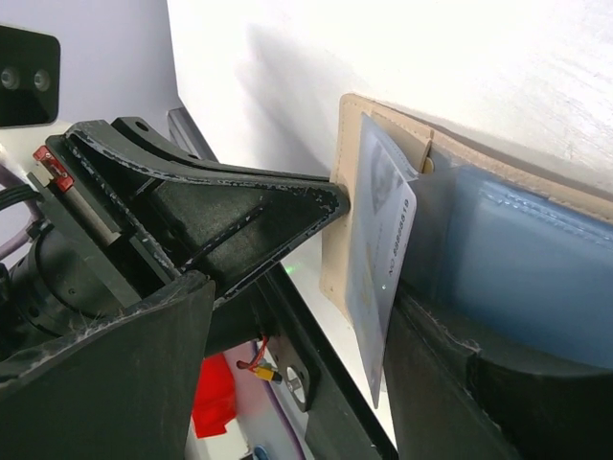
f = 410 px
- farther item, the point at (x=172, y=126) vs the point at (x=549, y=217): point at (x=172, y=126)
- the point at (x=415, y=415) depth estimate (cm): 10
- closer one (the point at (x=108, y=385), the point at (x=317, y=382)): point at (x=108, y=385)
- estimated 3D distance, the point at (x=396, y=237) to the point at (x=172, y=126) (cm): 46
